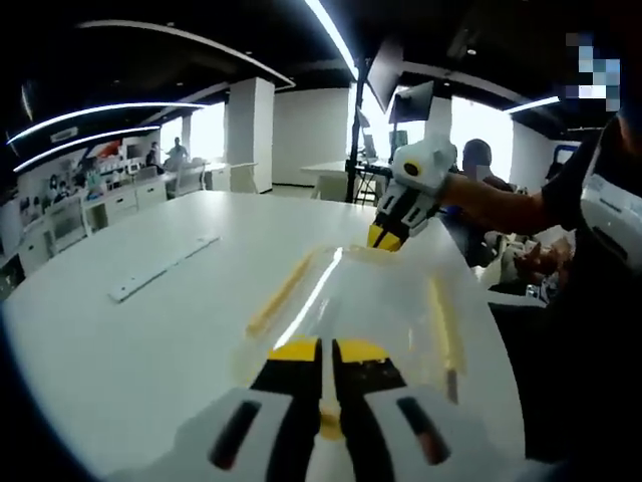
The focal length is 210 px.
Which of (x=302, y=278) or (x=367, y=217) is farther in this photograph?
(x=367, y=217)

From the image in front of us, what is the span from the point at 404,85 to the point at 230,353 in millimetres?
4974

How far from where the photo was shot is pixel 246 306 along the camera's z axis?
269 millimetres

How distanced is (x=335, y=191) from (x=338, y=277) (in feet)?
7.77

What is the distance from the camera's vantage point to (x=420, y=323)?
0.25 m

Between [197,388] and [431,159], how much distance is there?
38.0cm

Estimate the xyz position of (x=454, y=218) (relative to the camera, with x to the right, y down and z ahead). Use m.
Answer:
(0.792, -0.134, 1.107)

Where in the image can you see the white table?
[120,340]

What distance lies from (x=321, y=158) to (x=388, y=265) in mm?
4735

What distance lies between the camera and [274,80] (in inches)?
151.45

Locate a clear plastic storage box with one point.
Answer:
(370, 301)

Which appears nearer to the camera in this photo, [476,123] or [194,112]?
[476,123]

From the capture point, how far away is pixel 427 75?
297.0 cm

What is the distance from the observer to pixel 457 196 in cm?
29.9

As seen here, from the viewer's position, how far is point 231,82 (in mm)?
3536

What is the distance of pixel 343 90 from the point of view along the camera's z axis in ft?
13.17

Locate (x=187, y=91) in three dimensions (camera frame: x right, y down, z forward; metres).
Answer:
(-3.402, -3.658, 3.370)

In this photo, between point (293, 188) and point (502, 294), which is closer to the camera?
point (502, 294)

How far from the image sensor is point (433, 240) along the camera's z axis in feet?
1.69

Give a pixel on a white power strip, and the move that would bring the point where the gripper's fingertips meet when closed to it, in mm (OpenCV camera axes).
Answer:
[161, 270], offset (-319, 9, 194)
